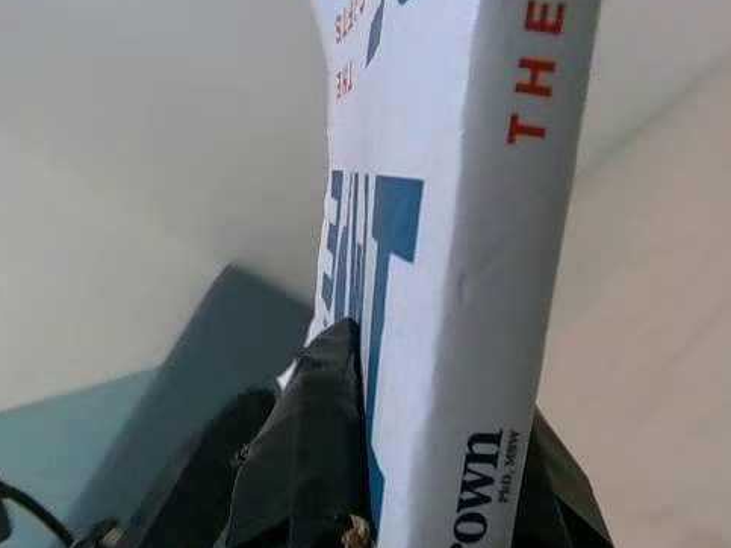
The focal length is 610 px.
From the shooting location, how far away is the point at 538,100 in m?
0.056

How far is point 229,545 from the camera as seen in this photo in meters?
0.064

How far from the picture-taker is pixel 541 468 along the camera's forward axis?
74mm

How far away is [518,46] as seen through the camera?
2.18 inches

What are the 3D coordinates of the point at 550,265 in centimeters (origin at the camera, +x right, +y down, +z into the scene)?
(1.8, -0.1, 6.0)

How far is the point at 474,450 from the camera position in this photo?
6.0 cm

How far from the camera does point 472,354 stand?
0.198 ft

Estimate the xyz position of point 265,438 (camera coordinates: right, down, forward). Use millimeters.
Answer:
(-12, 19, 73)

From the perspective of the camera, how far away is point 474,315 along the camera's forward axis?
60 mm

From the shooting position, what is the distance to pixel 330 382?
0.257 ft

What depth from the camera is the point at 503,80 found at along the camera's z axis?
0.184 ft

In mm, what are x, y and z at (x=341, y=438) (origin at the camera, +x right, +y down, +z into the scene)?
(-3, 19, 71)
